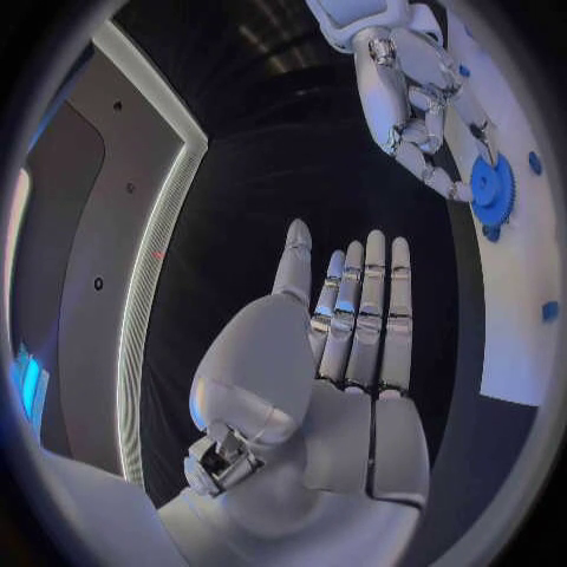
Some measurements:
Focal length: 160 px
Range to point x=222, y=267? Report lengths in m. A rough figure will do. 0.89 m
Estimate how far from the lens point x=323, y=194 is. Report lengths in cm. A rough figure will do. 72 cm
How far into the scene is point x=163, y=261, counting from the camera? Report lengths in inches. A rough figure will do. 51 in
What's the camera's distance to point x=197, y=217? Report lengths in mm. 1158 mm
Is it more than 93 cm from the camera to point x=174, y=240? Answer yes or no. Yes
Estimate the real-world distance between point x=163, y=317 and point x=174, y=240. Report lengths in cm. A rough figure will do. 59 cm
